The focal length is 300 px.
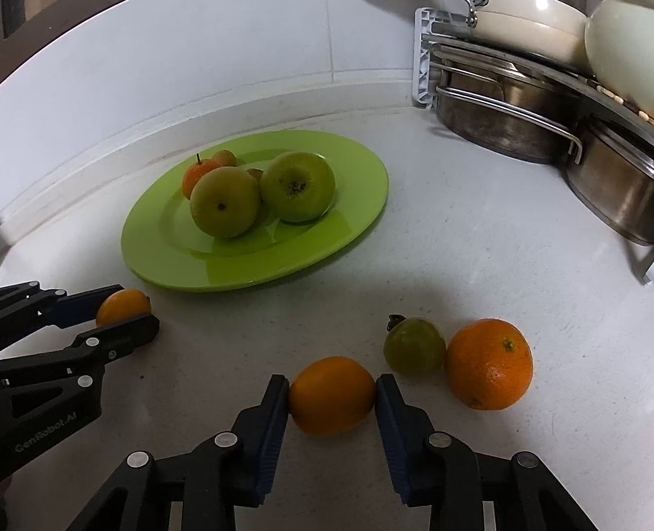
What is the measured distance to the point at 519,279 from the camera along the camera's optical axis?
17.0cm

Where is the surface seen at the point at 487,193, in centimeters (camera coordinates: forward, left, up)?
(24.0, -14.3, 6.9)

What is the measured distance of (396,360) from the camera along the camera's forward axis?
0.408 ft

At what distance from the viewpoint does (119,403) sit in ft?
0.420

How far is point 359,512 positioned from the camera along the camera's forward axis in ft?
0.299

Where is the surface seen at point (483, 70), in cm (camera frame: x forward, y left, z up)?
(24.5, -16.5, 21.7)

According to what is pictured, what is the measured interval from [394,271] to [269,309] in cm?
7.7

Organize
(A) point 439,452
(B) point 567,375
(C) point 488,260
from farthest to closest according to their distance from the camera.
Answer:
(C) point 488,260
(B) point 567,375
(A) point 439,452

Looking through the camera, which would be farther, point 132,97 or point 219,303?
point 132,97

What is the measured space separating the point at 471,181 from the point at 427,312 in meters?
0.164

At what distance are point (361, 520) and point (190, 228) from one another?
0.223m

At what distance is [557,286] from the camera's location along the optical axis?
0.163 m

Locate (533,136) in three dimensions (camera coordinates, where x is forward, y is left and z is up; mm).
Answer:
(265, -233, 157)

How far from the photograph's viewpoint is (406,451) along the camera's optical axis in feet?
0.221

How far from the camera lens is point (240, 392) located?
0.437 feet

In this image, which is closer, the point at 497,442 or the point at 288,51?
the point at 497,442

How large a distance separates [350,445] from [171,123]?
409mm

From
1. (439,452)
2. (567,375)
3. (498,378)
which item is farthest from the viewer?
(567,375)

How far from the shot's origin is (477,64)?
243mm

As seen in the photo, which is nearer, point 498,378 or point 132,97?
point 498,378

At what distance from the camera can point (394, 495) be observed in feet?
0.311

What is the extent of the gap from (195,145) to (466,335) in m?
0.391

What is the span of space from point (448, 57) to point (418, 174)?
169mm
